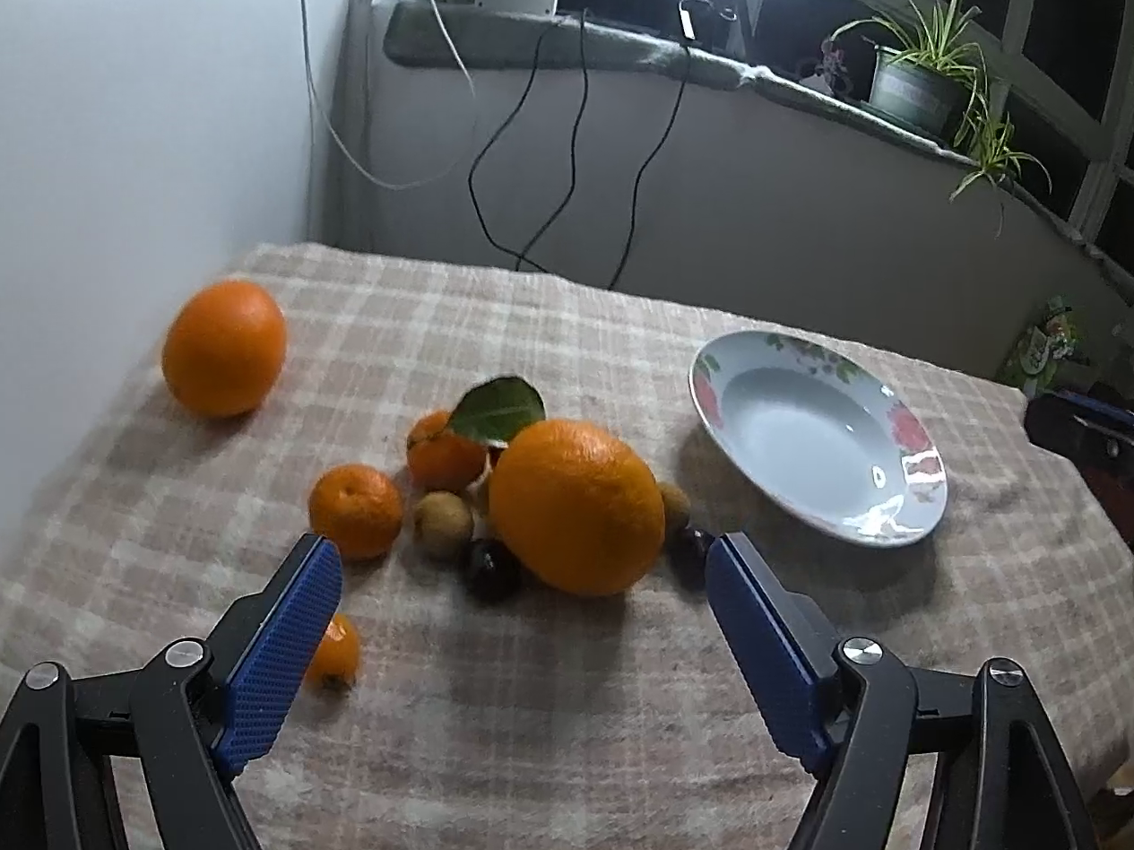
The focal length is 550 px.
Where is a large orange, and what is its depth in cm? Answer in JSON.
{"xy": [578, 509], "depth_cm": 18.2}
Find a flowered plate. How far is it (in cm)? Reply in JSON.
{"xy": [817, 432], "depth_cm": 31.9}
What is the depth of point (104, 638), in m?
0.154
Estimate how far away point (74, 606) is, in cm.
15.9
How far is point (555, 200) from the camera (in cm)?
63.6
